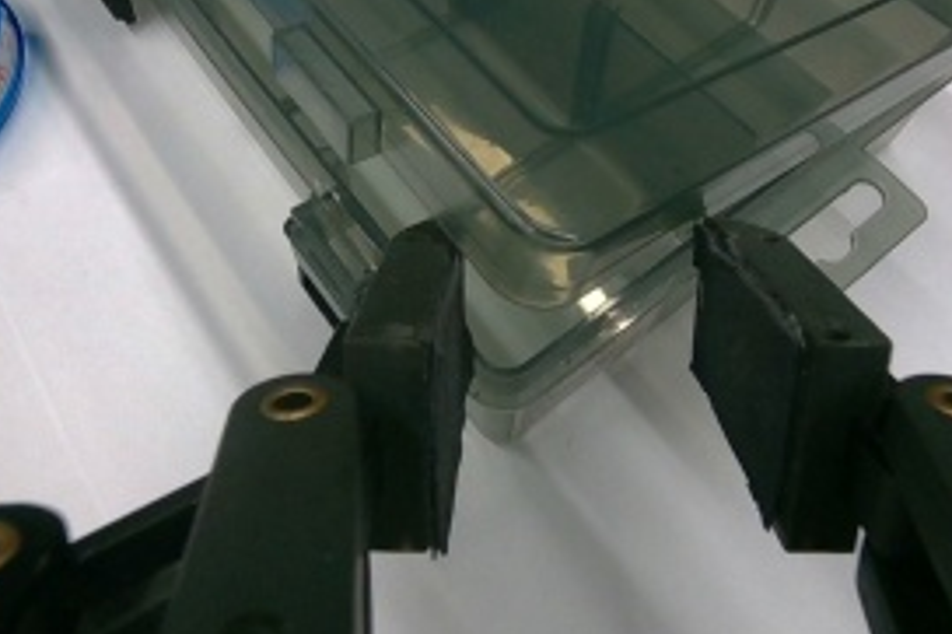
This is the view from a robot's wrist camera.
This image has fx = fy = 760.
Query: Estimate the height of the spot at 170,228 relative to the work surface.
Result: Its height is 0.0 centimeters.
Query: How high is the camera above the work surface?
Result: The camera is at 14.4 centimeters.
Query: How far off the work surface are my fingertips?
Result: I'd estimate 4.4 centimeters.
